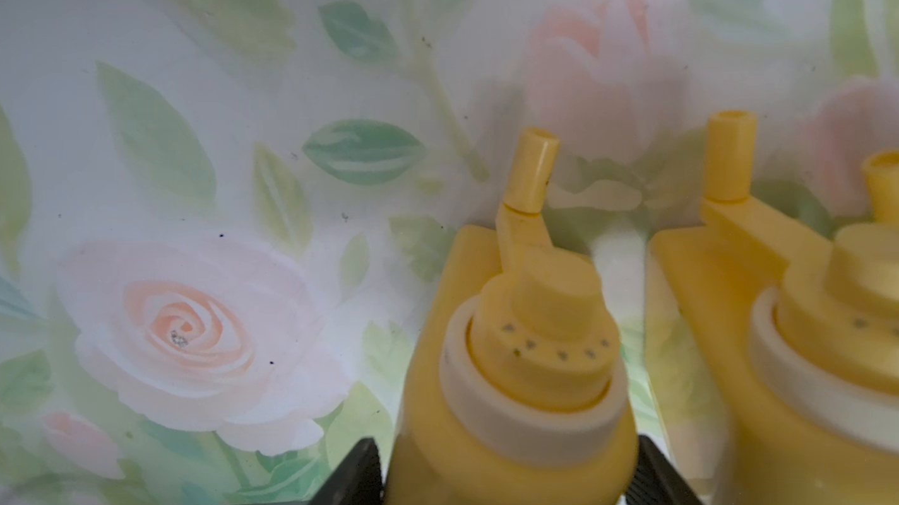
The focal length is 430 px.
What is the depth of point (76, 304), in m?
0.168
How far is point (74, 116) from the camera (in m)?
0.137
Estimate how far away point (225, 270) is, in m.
0.156
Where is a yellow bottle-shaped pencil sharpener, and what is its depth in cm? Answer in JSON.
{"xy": [515, 452], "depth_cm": 6.7}
